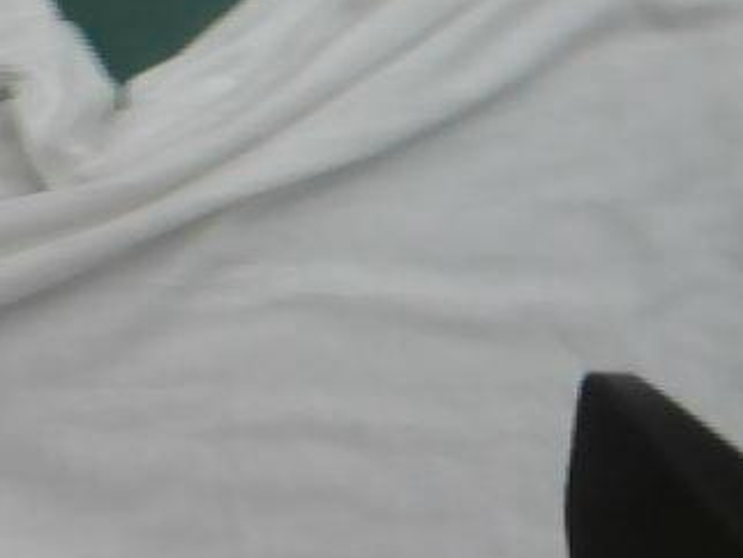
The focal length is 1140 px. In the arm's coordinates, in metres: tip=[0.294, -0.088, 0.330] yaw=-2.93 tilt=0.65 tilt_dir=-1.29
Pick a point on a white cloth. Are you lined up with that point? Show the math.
White cloth: at (254, 317)
Spot straight below the gripper: (302, 476)
Gap right in the picture: about -0.014 m
Gap up in the picture: about 0.050 m
Picture right, in the arm's axes = (cos(yaw), sin(yaw)) = (cos(-2.93), sin(-2.93)) = (-0.978, -0.210)
Picture up, in the arm's axes = (-sin(yaw), cos(yaw)) = (0.210, -0.978)
Move = gap right * picture right + gap up * picture up = -0.014 * (-0.978, -0.210) + 0.050 * (0.210, -0.978) = (0.024, -0.046) m
New position = tip + move = (0.294, -0.088) + (0.024, -0.046) = (0.318, -0.134) m
Length of the move = sqrt(0.024^2 + (-0.046)^2) = 0.052 m
Lined up (within 0.02 m)? 0.052 >= 0.02, so no
